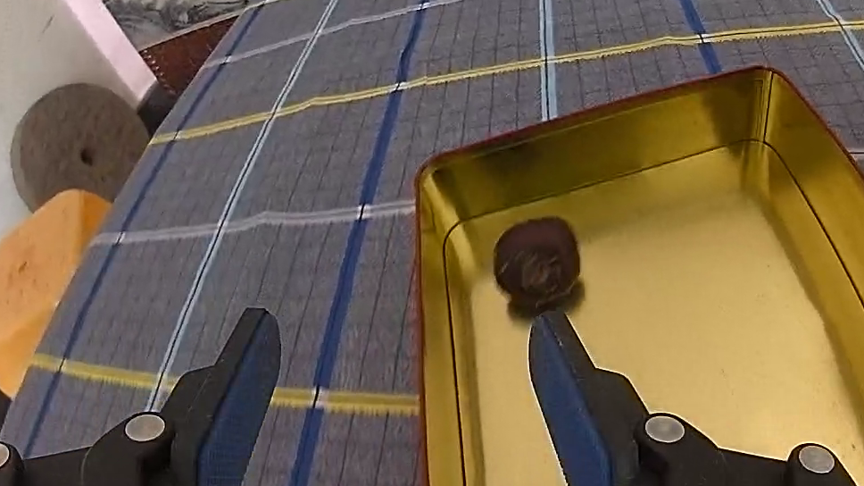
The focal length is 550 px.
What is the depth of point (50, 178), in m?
1.32
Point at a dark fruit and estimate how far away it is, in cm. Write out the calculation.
Location: (535, 255)
Edge pixels: (495, 276), (579, 256)
Apparent size = √((579 - 495)² + (276 - 256)²) = 86 px
Physical size ≈ 3.6 cm
Distance from the camera = focal length · physical size / apparent size = 550 · 3.6 / 86 = 23.0 cm
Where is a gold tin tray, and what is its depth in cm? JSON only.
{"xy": [758, 296], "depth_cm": 18.9}
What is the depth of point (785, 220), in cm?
20.5
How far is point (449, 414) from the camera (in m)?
0.19
